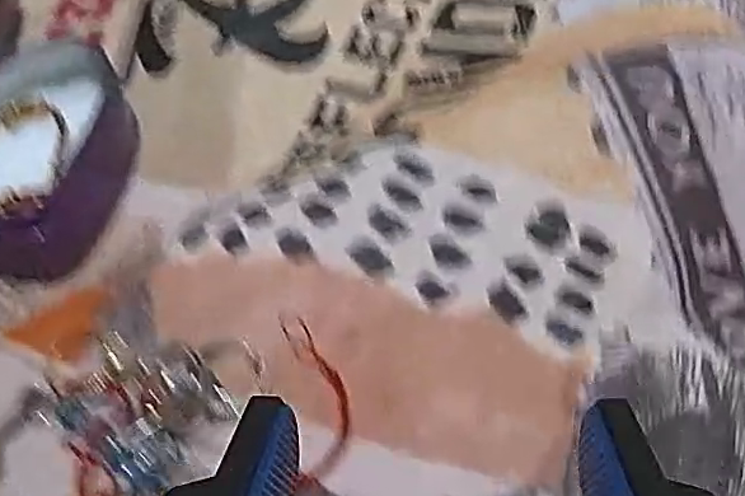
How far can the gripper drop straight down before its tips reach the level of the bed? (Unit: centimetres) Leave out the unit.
3.7

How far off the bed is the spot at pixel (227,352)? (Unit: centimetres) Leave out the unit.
0.0

